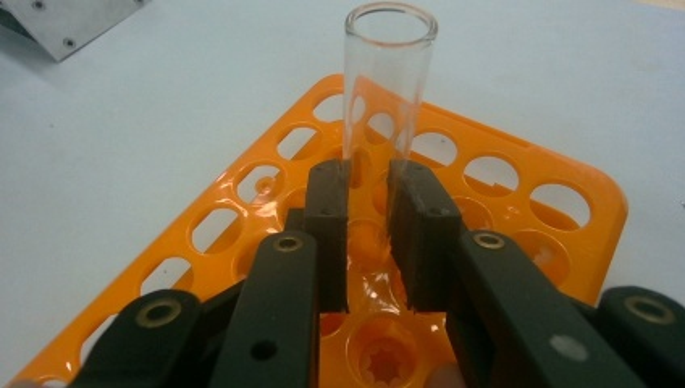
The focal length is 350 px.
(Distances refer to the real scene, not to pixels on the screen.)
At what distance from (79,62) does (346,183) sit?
300 millimetres

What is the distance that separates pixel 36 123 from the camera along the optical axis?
241mm

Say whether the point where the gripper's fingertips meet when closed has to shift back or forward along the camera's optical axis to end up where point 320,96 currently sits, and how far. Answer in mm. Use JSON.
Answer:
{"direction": "forward", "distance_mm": 38}

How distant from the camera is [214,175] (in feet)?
0.65

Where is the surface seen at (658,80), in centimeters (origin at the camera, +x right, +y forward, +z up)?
(17.7, 19.5, 6.3)

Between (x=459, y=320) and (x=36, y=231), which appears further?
(x=36, y=231)

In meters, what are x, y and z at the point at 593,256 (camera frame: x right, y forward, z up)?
(0.073, 0.101, -0.018)

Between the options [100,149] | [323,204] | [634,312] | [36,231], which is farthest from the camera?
[100,149]

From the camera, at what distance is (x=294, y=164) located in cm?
13.1

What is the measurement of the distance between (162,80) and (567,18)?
0.930 ft

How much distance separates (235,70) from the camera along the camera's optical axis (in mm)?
247

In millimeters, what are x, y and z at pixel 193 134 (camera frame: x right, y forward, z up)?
(-92, 217, 36)

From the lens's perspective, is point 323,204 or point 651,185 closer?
point 323,204

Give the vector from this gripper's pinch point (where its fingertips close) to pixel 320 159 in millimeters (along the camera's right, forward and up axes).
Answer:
(-17, 18, 19)

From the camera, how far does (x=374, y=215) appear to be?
0.287ft

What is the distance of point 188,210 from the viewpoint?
125 millimetres

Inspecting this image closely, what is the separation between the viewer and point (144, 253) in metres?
0.12

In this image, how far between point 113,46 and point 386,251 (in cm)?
30.6

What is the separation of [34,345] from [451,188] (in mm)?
191

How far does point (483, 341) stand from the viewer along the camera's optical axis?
68 mm

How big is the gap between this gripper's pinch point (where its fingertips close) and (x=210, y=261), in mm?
53

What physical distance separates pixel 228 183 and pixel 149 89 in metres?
0.17

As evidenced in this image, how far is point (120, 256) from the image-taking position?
176mm

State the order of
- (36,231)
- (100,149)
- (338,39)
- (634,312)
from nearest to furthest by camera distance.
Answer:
(634,312) < (36,231) < (100,149) < (338,39)

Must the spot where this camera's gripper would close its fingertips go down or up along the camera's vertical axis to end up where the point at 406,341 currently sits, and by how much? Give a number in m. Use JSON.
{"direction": "down", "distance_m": 0.030}

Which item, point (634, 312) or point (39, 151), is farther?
point (39, 151)

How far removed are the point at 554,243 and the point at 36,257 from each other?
0.24m
